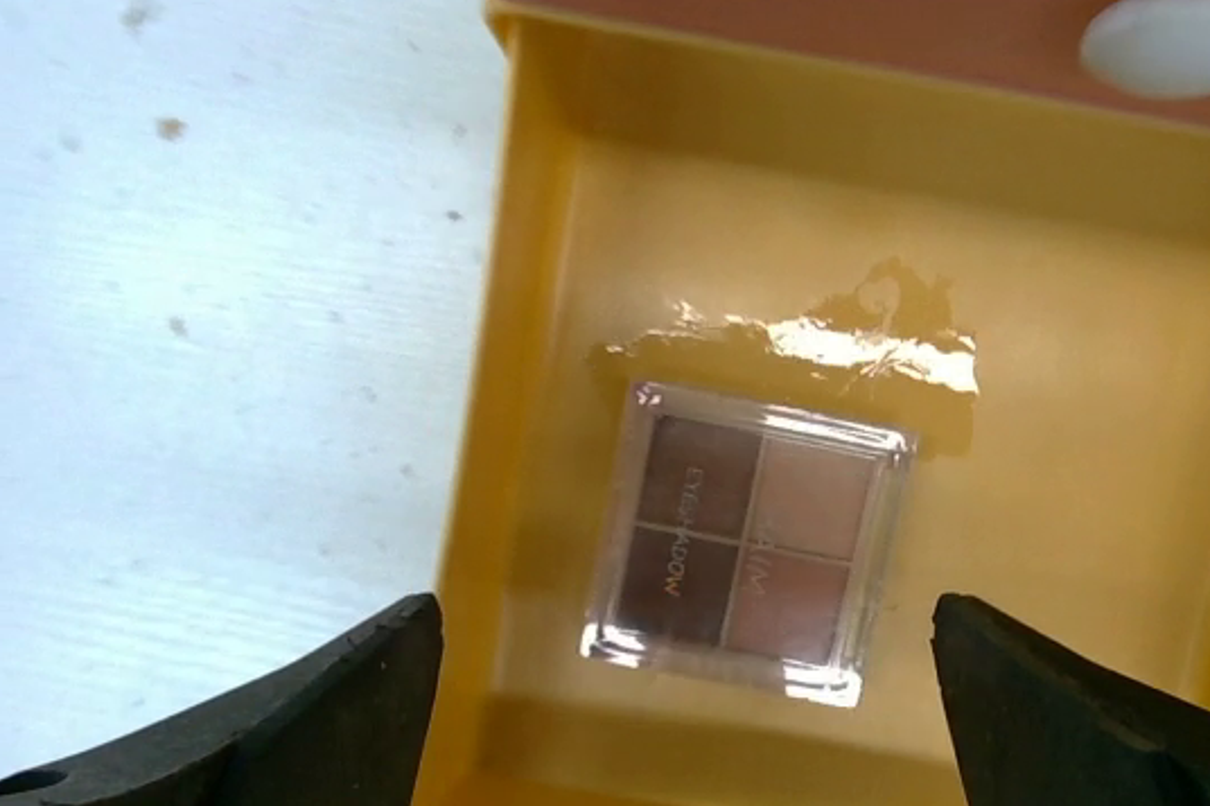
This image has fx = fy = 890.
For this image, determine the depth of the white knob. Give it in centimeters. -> 9.9 centimeters
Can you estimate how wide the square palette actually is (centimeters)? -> 6.5 centimeters
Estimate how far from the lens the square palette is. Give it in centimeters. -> 21.1 centimeters
